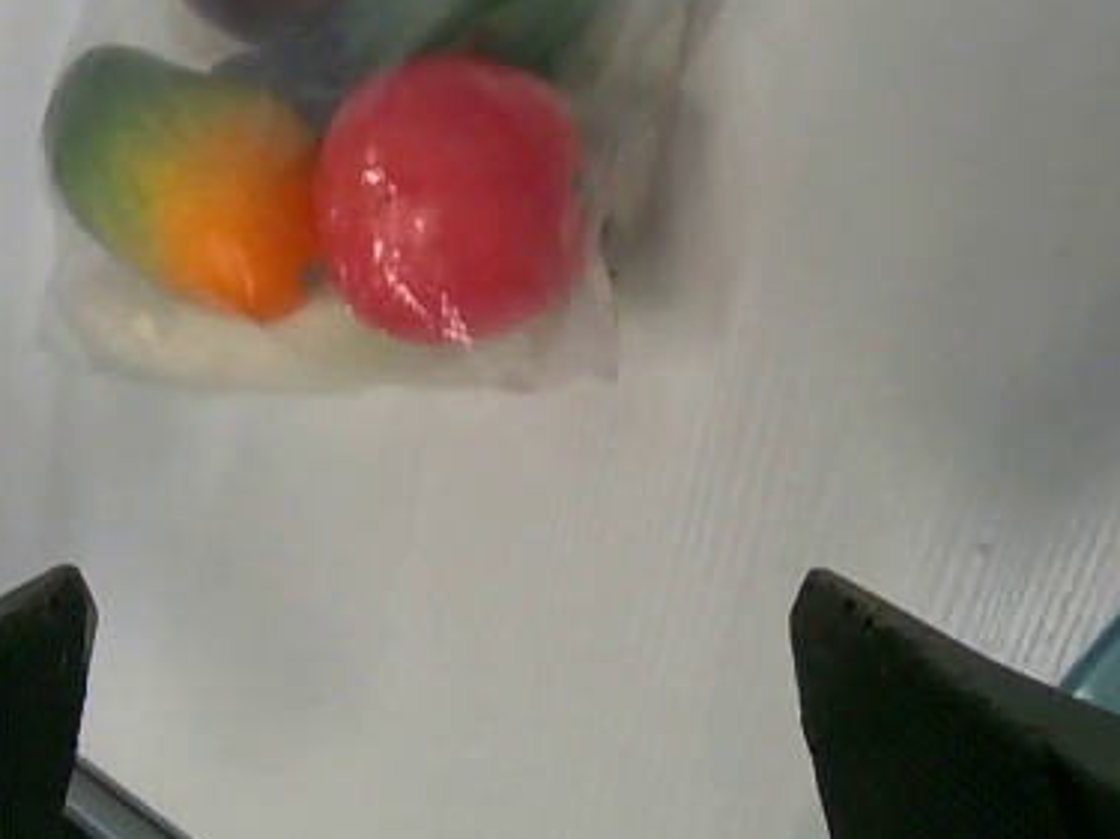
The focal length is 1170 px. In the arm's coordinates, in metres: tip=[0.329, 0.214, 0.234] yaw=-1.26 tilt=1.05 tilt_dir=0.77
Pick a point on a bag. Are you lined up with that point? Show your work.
Bag: at (362, 94)
Spot straight below the gripper: (431, 658)
Offset right in the image ≈ -0.122 m
Offset up in the image ≈ 0.137 m
Image right, in the arm's axes = (cos(yaw), sin(yaw)) = (cos(-1.26), sin(-1.26)) = (0.306, -0.952)
Image up, in the arm's axes = (-sin(yaw), cos(yaw)) = (0.952, 0.306)
Move = offset right × image right + offset up × image up = -0.122 × (0.306, -0.952) + 0.137 × (0.952, 0.306) = (0.093, 0.158) m
New position = tip + move = (0.329, 0.214) + (0.093, 0.158) = (0.422, 0.372) m
Length of the move = √(0.093² + 0.158²) = 0.183 m
Lined up (within 0.02 m)? 0.183 ≥ 0.02, so no
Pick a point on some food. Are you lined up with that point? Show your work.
Food: at (183, 168)
Spot straight below the gripper: (431, 658)
Offset right in the image ≈ -0.178 m
Offset up in the image ≈ 0.122 m
Image right, in the arm's axes = (cos(yaw), sin(yaw)) = (cos(-1.26), sin(-1.26)) = (0.306, -0.952)
Image up, in the arm's axes = (-sin(yaw), cos(yaw)) = (0.952, 0.306)
Move = offset right × image right + offset up × image up = -0.178 × (0.306, -0.952) + 0.122 × (0.952, 0.306) = (0.062, 0.207) m
New position = tip + move = (0.329, 0.214) + (0.062, 0.207) = (0.391, 0.421) m
Length of the move = √(0.062² + 0.207²) = 0.216 m
Lined up (within 0.02 m)? 0.216 ≥ 0.02, so no
